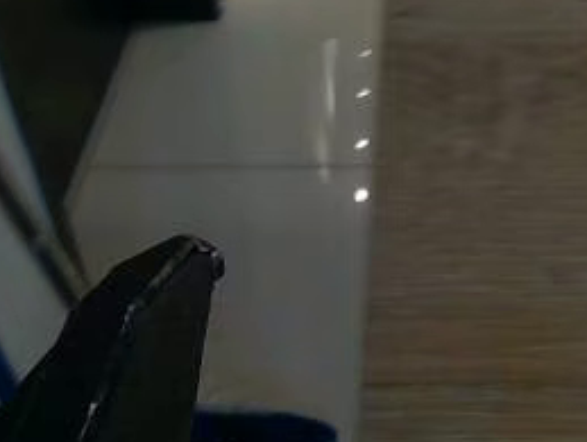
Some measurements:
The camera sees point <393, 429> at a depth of 171mm.
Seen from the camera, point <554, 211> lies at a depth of 206mm.
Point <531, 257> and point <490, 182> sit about 25mm from each other.
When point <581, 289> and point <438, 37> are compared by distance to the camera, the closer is point <581, 289>.
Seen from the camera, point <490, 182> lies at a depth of 215mm.
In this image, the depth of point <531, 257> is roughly 197mm.
